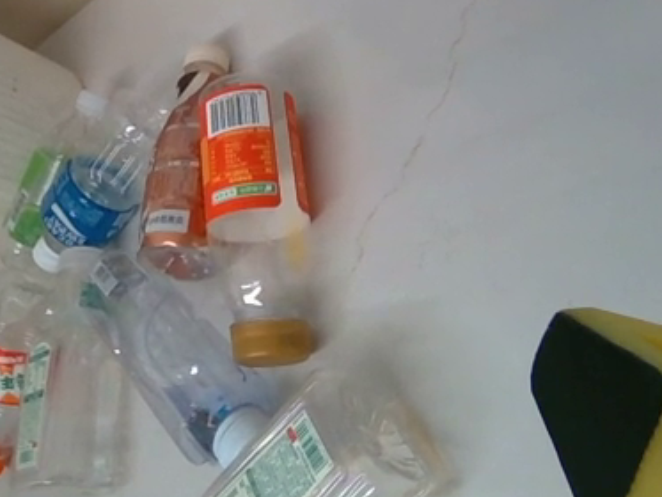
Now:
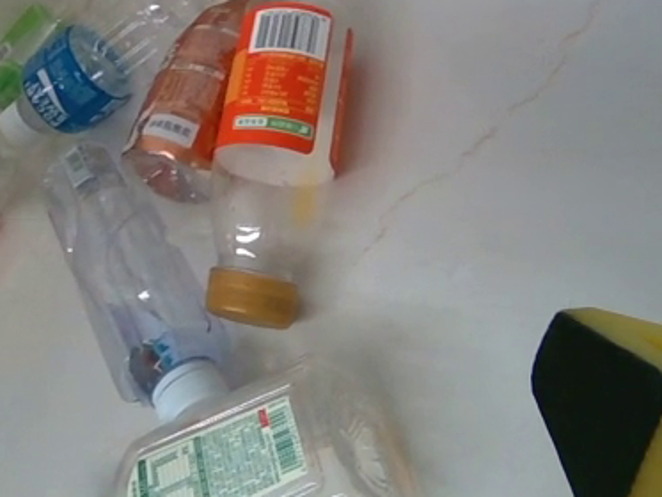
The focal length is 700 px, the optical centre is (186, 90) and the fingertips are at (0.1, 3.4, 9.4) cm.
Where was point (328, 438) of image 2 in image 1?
[343, 433]
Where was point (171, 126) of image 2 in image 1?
[166, 219]
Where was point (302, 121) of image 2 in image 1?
[265, 181]
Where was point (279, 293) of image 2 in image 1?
[290, 330]
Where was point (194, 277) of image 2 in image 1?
[225, 340]
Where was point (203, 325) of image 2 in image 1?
[238, 377]
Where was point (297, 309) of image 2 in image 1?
[312, 340]
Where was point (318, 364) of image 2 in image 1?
[325, 377]
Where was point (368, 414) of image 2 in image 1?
[387, 408]
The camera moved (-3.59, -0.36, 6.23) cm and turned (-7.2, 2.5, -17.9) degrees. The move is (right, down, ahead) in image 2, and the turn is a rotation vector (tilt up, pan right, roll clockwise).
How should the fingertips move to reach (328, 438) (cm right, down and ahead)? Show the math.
Match in image 1: (343, 433)
Lens distortion: small
With the camera's turn undone = (343, 433) rotated by (7.2, -2.5, 17.9) degrees = (211, 354)
Shift in x = 211 − 328 = -117 px
Pixels from centre = 211 − 186 = 25 px
Depth = (focal length × move right − pixels from centre × move ahead) ÷ shift = (700 × (-3.59) − 25 × 6.23) ÷ (-117) = (-2513 − 155.75) ÷ (-117) = -2668.75 ÷ (-117) = 22.8 cm
Right of the camera = (x − centre x) × depth ÷ focal length = (328 − 186) × 22.8 ÷ 700 = 4.6 cm
Down from the camera = (y − centre y) × depth ÷ focal length = (438 − 90) × 22.8 ÷ 700 = 11.3 cm
From the fingertips = (right, down, depth) − fingertips = (4.6, 11.3, 22.8) − (0.1, 3.4, 9.4) = (4.5, 7.9, 13.4) cm
Between the fingers? no
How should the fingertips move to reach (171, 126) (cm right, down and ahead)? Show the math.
Match in image 1: (166, 219)
Lens distortion: small
With the camera's turn undone = (166, 219) rotated by (7.2, -2.5, 17.9) degrees = (112, 114)
Shift in x = 112 − 171 = -59 px
Pixels from centre = 112 − 186 = -74 px
Depth = (focal length × move right − pixels from centre × move ahead) ÷ shift = (700 × (-3.59) − (-74) × 6.23) ÷ (-59) = (-2513 − (-461.02)) ÷ (-59) = -2051.98 ÷ (-59) = 34.8 cm
Right of the camera = (x − centre x) × depth ÷ focal length = (171 − 186) × 34.8 ÷ 700 = -0.7 cm
Down from the camera = (y − centre y) × depth ÷ focal length = (126 − 90) × 34.8 ÷ 700 = 1.8 cm
From the fingertips = (right, down, depth) − fingertips = (-0.7, 1.8, 34.8) − (0.1, 3.4, 9.4) = (-0.8, -1.6, 25.4) cm
Between the fingers? no
